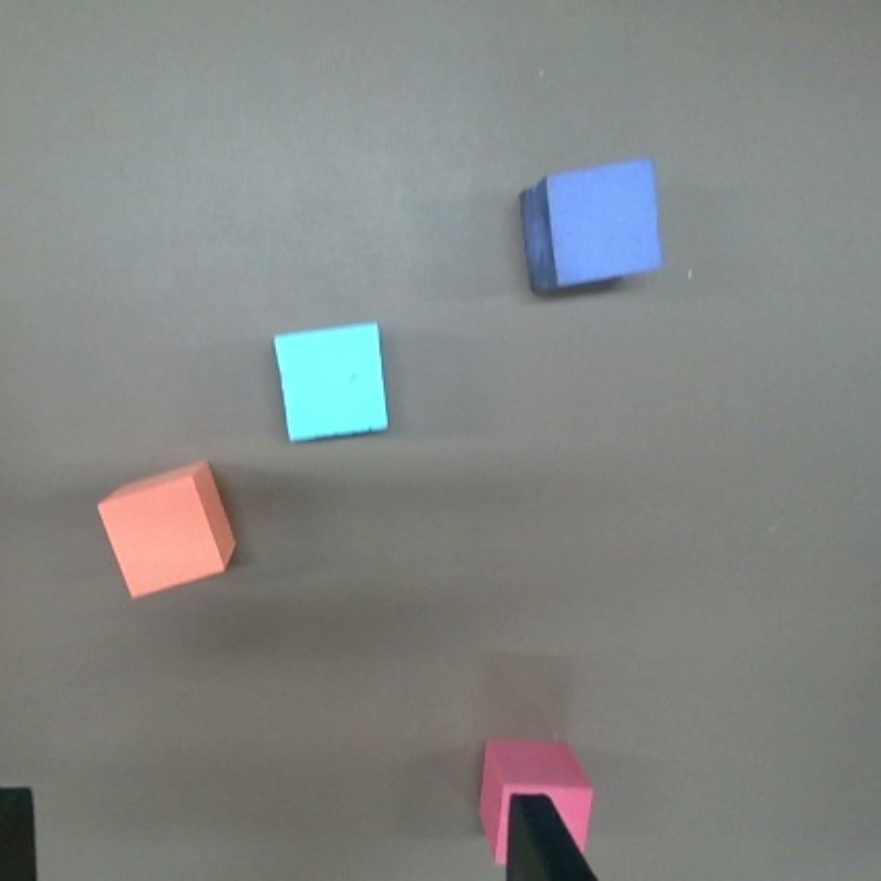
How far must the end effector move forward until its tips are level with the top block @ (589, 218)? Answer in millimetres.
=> 288
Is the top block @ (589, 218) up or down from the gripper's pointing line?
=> up
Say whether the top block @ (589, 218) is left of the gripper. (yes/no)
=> no
